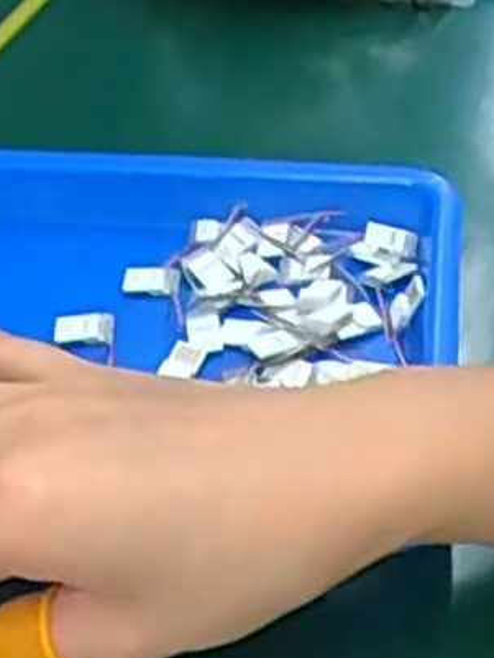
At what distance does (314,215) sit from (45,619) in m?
0.20

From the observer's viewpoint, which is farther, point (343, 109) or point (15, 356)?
point (343, 109)

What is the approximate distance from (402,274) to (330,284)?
27 millimetres

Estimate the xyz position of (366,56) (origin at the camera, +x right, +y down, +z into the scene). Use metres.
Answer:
(0.065, -0.149, 0.579)

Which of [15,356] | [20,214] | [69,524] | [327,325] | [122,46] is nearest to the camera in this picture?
[69,524]

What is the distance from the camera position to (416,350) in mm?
374

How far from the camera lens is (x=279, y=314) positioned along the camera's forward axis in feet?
1.27

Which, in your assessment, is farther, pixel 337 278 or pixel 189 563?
pixel 337 278

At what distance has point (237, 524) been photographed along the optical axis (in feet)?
0.81

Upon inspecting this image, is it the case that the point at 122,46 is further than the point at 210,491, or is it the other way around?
the point at 122,46

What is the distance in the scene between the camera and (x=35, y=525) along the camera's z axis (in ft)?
0.80

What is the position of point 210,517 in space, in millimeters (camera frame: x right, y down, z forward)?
(-8, 41, 247)

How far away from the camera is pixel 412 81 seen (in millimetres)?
574

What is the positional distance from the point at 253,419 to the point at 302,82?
39.4 cm

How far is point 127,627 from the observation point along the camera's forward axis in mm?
257

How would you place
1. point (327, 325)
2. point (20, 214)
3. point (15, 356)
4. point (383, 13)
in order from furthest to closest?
point (383, 13) > point (20, 214) > point (327, 325) > point (15, 356)

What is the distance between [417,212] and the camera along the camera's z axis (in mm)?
410

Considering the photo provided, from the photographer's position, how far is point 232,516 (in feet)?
0.81

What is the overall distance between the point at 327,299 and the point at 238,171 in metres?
0.07

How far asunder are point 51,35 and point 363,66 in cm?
19.0

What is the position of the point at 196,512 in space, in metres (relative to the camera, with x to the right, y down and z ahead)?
(-0.011, 0.040, 0.246)

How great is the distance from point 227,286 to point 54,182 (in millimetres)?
91

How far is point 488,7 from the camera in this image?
55.5 centimetres
